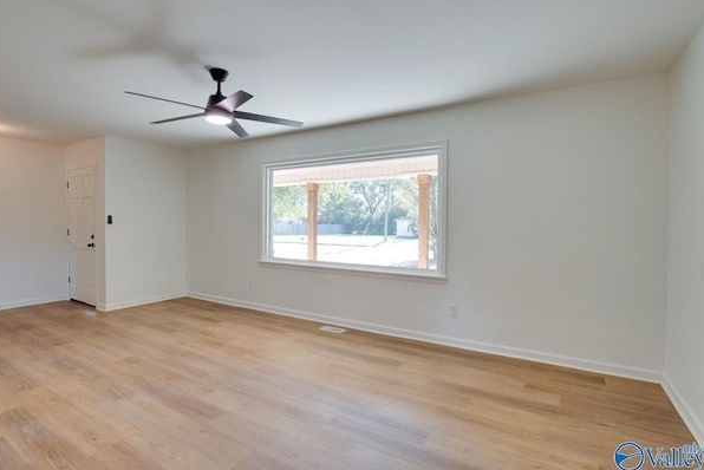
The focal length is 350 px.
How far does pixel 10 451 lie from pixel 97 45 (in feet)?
8.62

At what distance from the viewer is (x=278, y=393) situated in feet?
9.10

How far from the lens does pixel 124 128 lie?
466cm

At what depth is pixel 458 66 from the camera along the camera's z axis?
2802 mm

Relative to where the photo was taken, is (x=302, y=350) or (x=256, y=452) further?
(x=302, y=350)

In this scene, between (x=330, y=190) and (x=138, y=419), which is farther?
(x=330, y=190)

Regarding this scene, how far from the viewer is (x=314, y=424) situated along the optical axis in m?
2.36

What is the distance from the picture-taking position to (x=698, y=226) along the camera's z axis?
2294 mm

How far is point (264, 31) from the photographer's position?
2.30 metres

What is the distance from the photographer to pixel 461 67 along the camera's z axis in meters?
2.82

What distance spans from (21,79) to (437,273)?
4.26 metres

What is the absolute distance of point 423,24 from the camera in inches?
87.0

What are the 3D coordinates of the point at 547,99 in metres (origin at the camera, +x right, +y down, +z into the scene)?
(1.81, -1.25, 3.27)

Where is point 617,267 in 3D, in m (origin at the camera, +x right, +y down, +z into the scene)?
(2.27, 0.28, 3.05)

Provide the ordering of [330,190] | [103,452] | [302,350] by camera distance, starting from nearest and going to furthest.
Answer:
1. [103,452]
2. [302,350]
3. [330,190]

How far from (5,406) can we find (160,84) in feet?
9.04

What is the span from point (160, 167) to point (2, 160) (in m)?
2.06

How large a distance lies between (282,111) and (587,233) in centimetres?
327

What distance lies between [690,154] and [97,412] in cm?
447

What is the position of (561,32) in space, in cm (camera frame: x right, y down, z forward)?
(136, -131, 229)

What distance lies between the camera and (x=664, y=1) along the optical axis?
1.98 meters

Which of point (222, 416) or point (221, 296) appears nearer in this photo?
point (222, 416)

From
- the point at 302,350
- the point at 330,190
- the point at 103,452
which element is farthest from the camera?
the point at 330,190
